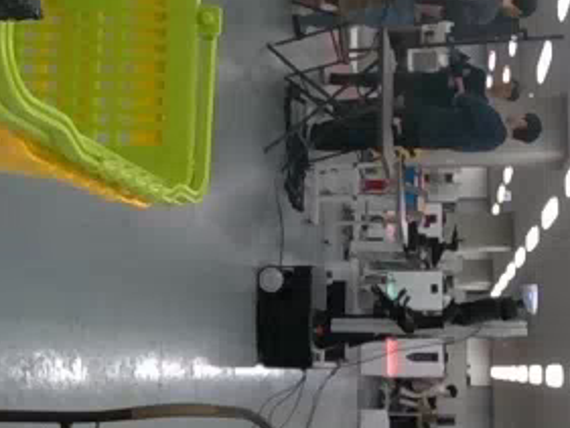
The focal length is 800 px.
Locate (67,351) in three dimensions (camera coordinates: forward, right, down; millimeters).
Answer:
(2346, -627, 401)

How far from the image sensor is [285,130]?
5406 millimetres

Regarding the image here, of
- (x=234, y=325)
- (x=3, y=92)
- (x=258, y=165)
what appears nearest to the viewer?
(x=3, y=92)

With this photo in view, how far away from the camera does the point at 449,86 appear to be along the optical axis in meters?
5.971

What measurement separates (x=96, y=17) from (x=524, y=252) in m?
8.341

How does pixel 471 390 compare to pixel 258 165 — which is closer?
pixel 258 165

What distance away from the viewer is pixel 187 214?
3.444m

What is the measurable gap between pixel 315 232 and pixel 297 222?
2.189ft

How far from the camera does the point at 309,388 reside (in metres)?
6.180

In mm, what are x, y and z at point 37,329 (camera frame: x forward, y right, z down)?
(2176, -662, 312)

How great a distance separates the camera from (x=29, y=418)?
153.7 cm

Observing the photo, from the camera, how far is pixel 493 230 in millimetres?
8406

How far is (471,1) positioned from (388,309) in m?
2.233

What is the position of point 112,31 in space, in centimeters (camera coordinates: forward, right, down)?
(56.0, -11.8, -12.6)

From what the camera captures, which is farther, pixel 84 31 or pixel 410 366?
pixel 410 366

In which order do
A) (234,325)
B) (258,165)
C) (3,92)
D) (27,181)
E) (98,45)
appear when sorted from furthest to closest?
(258,165) > (234,325) > (27,181) > (98,45) > (3,92)

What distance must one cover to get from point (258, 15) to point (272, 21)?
15.24 inches

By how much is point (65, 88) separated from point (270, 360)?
4.125 metres

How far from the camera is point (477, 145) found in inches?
236.70

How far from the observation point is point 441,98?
5.960 meters

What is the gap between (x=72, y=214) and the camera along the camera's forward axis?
2.390m

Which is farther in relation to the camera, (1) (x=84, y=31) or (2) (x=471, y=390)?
(2) (x=471, y=390)

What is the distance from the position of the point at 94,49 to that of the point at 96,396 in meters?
2.136
